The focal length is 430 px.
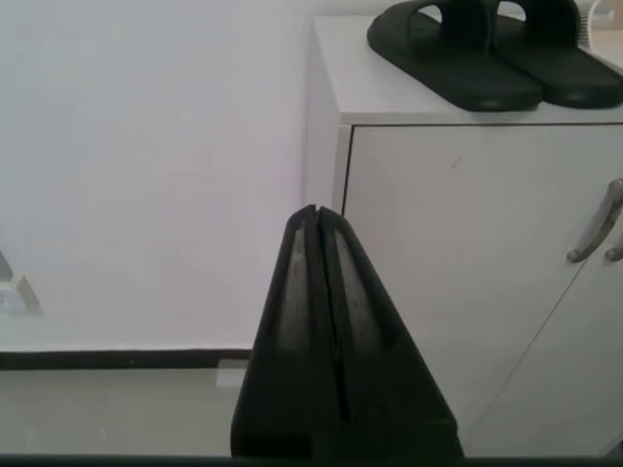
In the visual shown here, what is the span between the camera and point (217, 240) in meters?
0.813

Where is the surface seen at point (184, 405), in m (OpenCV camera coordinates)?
(-0.311, 0.420, 1.000)

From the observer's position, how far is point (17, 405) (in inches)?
37.73

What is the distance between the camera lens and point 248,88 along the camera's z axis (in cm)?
63.8

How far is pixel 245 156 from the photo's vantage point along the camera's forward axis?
0.705m

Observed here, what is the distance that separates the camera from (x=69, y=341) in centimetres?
97.6

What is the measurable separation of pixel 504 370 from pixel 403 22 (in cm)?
49.6

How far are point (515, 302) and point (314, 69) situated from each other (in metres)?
0.381

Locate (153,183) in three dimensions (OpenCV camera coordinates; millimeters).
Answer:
(-279, -88, 722)

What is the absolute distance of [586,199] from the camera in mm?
428

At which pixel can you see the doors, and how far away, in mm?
[479,260], 465 mm

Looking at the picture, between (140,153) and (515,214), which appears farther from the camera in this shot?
(140,153)

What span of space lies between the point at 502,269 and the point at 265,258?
0.477m

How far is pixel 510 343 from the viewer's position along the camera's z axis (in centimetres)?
58.3

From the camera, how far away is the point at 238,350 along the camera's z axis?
3.401 feet

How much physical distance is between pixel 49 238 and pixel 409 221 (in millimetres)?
700

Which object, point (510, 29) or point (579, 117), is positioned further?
point (510, 29)

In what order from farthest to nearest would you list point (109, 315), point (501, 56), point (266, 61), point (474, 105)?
point (109, 315) > point (266, 61) > point (501, 56) > point (474, 105)
